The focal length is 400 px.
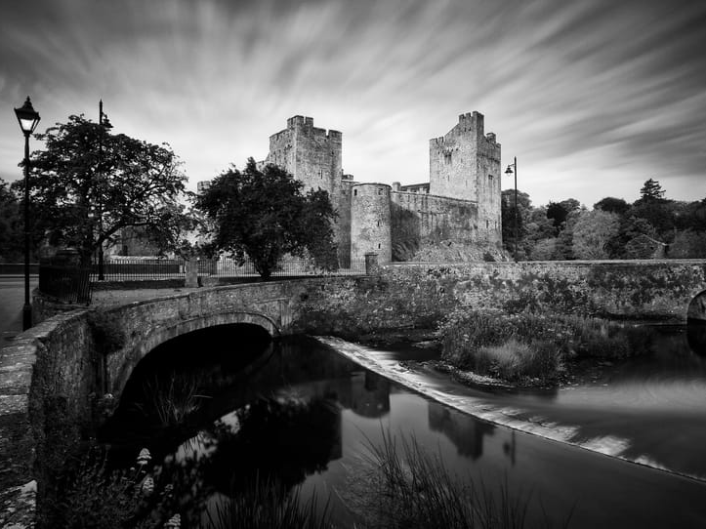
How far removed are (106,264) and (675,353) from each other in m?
25.7

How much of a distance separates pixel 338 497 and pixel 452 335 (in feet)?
33.0

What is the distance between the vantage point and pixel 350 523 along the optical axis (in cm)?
607

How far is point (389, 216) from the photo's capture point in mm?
30758

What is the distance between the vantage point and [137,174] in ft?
42.9

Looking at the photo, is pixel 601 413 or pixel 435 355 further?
pixel 435 355

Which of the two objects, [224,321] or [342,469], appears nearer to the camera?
[342,469]

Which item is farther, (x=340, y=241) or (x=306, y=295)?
(x=340, y=241)

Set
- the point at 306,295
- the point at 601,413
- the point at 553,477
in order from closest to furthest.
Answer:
1. the point at 553,477
2. the point at 601,413
3. the point at 306,295

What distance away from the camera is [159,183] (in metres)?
13.8

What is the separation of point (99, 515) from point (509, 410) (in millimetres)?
9301

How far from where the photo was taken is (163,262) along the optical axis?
23890mm

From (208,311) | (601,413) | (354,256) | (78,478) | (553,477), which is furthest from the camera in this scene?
(354,256)

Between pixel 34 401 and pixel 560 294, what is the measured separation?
22.7 meters

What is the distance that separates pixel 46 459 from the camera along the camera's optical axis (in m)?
4.00

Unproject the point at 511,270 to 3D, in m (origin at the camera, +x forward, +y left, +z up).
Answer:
(21.85, -8.81, -0.35)

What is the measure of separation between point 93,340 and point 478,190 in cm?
3861

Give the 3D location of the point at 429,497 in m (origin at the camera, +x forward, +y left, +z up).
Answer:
(5.07, -0.98, -2.99)

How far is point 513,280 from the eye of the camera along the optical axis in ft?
71.2

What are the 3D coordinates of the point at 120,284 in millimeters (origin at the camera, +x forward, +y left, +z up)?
(16823, 9727, -836)

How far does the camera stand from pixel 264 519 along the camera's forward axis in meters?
4.89

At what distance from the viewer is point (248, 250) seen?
61.6 ft

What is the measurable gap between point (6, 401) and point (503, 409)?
33.4 feet
